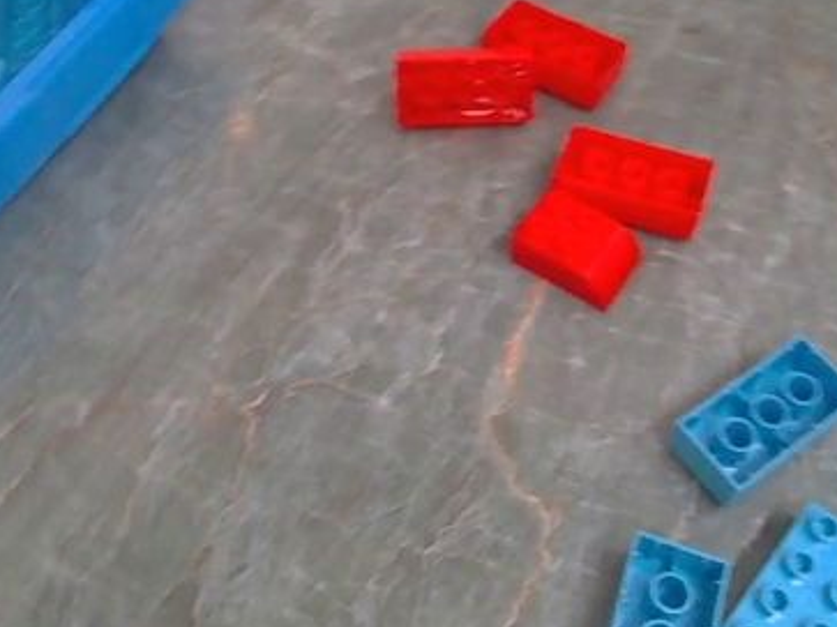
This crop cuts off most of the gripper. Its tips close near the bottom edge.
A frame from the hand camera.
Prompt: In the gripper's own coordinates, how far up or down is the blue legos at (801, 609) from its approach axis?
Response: You'd move 15.4 cm down.

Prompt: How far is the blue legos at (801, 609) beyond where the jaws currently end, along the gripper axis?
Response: 14.7 cm forward.

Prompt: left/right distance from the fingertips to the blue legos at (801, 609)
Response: Probably 12.2 cm to the right.

